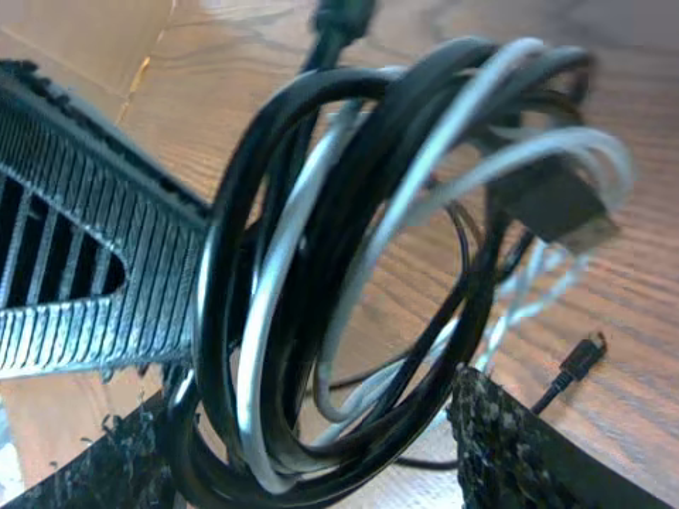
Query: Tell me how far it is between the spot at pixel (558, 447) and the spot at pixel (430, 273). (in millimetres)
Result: 259
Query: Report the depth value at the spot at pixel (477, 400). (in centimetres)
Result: 8.0
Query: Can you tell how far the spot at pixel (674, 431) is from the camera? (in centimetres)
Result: 21.9
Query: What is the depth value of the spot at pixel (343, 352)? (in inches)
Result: 13.6
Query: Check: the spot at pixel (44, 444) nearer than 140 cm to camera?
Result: yes
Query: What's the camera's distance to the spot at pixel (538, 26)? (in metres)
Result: 0.328
